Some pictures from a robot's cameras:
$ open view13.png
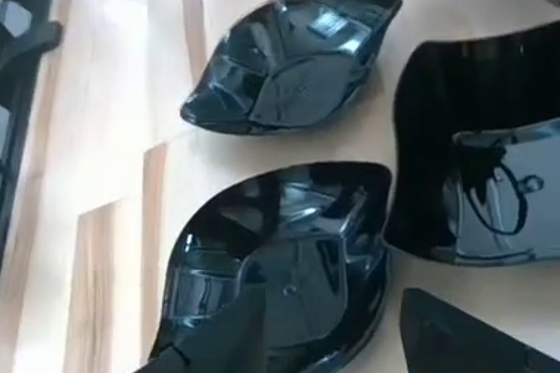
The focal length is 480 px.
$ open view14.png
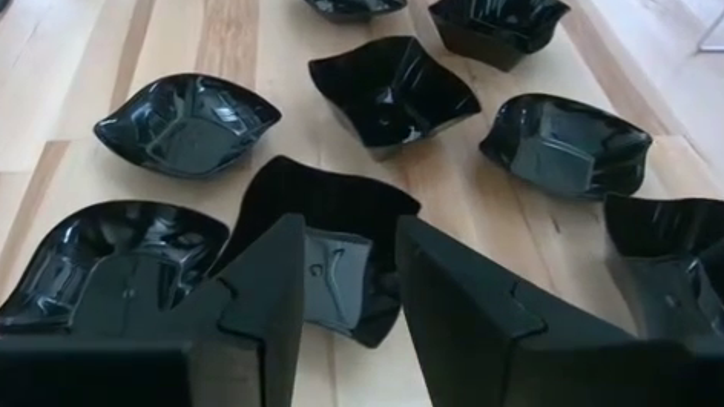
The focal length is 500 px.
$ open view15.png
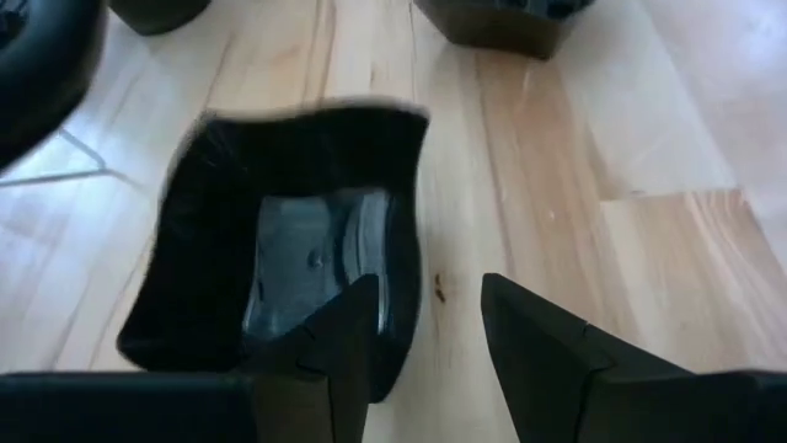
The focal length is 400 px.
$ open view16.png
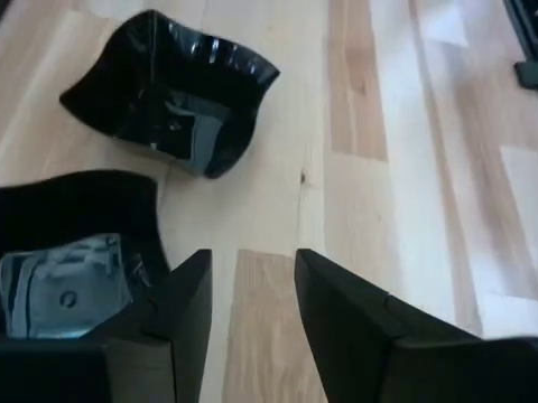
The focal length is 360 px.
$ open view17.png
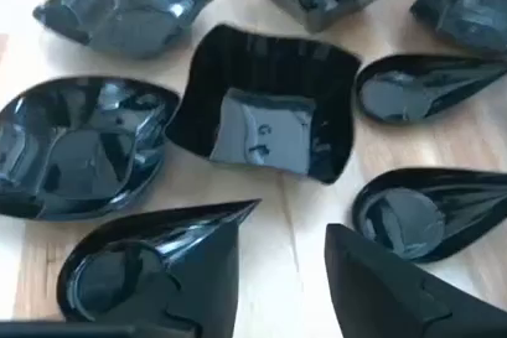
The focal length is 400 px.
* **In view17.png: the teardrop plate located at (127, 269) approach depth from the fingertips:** 6.5 centimeters
